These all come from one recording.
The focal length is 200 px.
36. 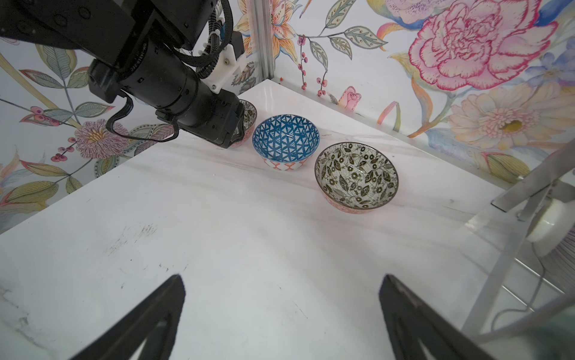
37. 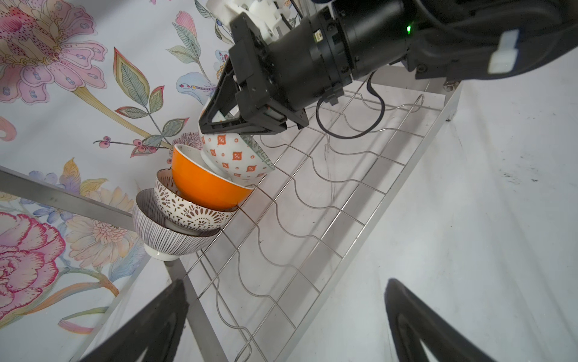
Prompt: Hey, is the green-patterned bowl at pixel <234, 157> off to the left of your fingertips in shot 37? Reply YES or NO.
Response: YES

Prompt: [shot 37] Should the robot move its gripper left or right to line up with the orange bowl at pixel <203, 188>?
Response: left

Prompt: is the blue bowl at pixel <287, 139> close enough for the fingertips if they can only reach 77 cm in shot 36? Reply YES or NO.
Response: YES

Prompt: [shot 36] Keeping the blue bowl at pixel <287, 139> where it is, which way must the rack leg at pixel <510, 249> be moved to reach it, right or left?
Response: left

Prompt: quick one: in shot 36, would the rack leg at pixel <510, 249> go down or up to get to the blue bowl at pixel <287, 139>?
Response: up

